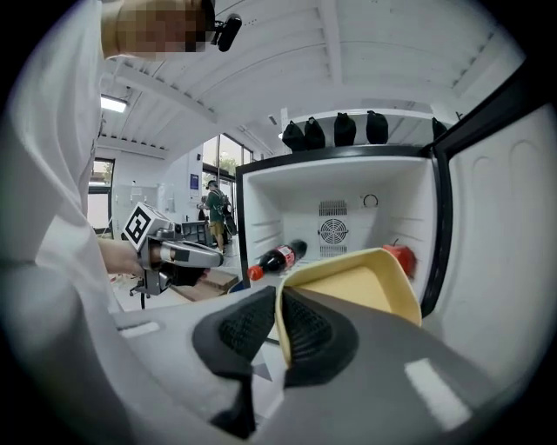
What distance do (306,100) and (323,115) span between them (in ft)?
3.74

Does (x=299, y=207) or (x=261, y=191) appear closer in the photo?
(x=261, y=191)

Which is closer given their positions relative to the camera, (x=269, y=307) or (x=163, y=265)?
(x=269, y=307)

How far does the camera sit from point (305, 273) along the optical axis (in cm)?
11.5

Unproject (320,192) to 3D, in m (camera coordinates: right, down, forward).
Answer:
(0.135, -0.096, 0.415)

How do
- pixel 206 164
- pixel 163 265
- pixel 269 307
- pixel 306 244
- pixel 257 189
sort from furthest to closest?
1. pixel 206 164
2. pixel 306 244
3. pixel 257 189
4. pixel 163 265
5. pixel 269 307

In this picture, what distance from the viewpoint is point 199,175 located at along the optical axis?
3.49 metres

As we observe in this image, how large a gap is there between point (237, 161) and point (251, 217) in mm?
5848

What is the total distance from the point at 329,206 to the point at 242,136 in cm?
612.3

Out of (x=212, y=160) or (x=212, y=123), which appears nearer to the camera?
(x=212, y=123)

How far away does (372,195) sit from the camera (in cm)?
36.1

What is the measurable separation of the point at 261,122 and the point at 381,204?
5752 mm

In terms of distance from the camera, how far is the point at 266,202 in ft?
1.16

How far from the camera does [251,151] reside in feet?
19.67

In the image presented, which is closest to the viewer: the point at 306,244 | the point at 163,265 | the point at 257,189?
the point at 163,265

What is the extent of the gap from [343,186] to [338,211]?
3.21 inches

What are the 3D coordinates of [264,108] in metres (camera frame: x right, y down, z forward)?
(-0.230, -1.705, 1.603)

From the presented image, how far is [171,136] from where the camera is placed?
1.98 m

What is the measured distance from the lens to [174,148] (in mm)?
2333

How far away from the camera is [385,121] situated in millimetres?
582

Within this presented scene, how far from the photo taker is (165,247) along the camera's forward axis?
0.17 metres

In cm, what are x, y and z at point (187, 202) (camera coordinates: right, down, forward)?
(-251.0, -50.9, 314.4)

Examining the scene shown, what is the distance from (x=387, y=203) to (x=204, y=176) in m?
4.65
